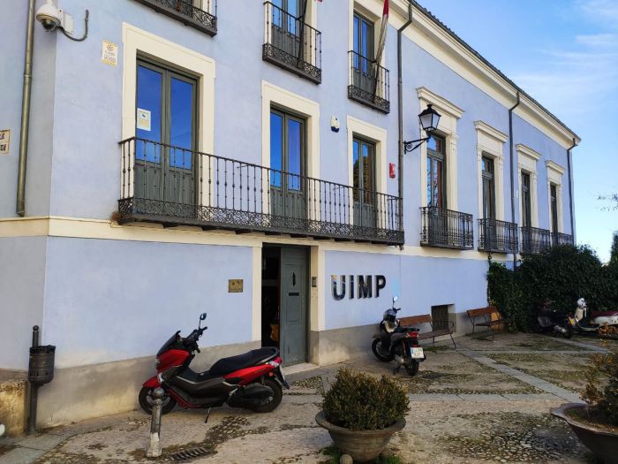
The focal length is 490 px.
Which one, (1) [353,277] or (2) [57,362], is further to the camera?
(1) [353,277]

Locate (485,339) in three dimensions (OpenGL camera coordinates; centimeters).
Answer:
(457, -280, -1283)

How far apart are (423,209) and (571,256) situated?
608 cm

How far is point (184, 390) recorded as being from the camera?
5.86 metres

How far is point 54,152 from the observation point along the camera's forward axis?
5648 millimetres

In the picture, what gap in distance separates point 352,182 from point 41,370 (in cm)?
670

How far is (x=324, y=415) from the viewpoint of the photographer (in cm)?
459

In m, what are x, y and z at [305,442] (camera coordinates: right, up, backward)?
(-0.04, -2.15, -5.05)

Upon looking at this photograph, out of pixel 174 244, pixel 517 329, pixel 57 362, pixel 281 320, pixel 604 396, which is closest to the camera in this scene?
pixel 604 396

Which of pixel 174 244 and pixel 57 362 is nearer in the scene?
pixel 57 362

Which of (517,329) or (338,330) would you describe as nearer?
(338,330)

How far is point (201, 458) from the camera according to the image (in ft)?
15.3

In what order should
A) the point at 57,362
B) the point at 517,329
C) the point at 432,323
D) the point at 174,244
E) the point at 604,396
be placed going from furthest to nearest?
1. the point at 517,329
2. the point at 432,323
3. the point at 174,244
4. the point at 57,362
5. the point at 604,396

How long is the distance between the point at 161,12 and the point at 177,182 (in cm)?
233

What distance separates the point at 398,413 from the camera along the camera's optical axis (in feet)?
14.5

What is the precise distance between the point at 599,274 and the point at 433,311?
19.5 ft

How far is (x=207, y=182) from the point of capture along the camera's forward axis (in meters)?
7.16

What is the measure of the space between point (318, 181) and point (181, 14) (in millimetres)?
3654

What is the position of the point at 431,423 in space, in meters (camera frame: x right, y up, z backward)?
(1.40, -2.20, -5.67)

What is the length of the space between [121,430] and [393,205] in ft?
24.0

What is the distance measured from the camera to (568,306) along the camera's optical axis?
14500mm

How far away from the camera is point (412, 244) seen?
11492 mm

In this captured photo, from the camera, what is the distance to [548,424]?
562 centimetres
